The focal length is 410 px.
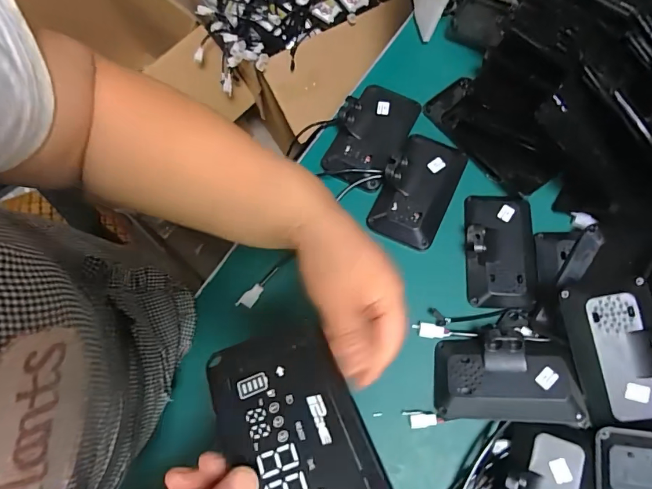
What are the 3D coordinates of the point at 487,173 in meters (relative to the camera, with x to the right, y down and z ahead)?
(0.228, -0.099, 0.552)

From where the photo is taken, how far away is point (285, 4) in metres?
1.082

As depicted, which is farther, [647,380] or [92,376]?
[647,380]

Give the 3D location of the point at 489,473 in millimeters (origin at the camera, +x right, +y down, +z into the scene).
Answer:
(180, 252, 432)

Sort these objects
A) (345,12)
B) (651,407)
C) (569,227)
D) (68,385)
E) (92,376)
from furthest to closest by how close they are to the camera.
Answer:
(345,12)
(569,227)
(651,407)
(92,376)
(68,385)

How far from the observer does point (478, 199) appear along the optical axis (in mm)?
545

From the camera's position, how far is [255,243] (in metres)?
0.334

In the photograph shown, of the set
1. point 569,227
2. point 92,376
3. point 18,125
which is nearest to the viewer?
point 18,125

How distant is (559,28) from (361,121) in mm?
280

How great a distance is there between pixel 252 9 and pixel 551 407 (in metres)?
1.132

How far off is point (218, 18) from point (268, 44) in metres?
0.138

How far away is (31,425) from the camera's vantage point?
0.248 m

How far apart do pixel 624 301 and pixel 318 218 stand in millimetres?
341

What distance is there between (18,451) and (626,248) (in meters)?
0.570

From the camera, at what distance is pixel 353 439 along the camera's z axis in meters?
0.257

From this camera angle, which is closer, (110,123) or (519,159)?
(110,123)

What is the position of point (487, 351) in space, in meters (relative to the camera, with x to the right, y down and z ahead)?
(0.184, 0.121, 0.445)

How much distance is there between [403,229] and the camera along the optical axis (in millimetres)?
524

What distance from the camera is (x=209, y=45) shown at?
1084 mm

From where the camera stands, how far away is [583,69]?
0.442m

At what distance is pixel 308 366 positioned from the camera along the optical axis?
291 millimetres

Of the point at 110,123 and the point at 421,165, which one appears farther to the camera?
the point at 421,165

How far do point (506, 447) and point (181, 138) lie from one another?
0.447m
